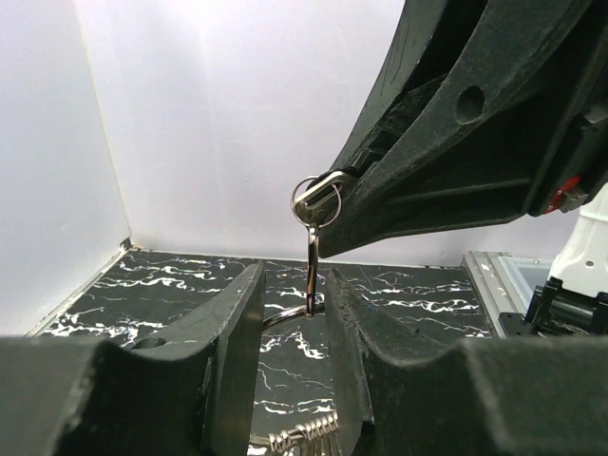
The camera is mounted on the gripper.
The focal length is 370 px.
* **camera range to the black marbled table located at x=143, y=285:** 0.70 meters
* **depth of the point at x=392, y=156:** 0.12 meters
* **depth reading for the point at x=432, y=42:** 0.10 meters
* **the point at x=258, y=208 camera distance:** 0.78 meters
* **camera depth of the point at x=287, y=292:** 0.67 meters
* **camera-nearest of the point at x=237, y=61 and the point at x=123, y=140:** the point at x=237, y=61
